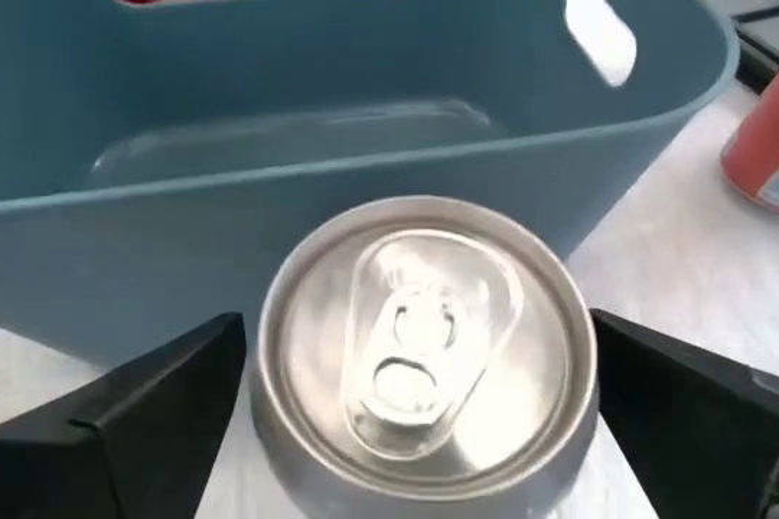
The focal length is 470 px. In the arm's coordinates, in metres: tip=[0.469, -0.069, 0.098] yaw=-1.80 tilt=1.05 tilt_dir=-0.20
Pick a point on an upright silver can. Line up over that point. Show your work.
Upright silver can: pixel (426, 351)
Where the gripper would land: (416, 340)
Error right in the image ≈ 0.000 m
Error up in the image ≈ -0.014 m
Image right, in the arm's axes = (cos(yaw), sin(yaw)) = (cos(-1.80), sin(-1.80)) = (-0.227, -0.974)
Image up, in the arm's axes = (-sin(yaw), cos(yaw)) = (0.974, -0.227)
Move = error right × image right + error up × image up = 0.000 × (-0.227, -0.974) + (-0.014) × (0.974, -0.227) = (-0.014, 0.003) m
Target = tip + move = (0.469, -0.069) + (-0.014, 0.003) = (0.455, -0.066) m
Distance to move = √((-0.014)² + 0.003²) = 0.014 m
Lined up before moving (within 0.02 m)? 0.014 < 0.02, so yes
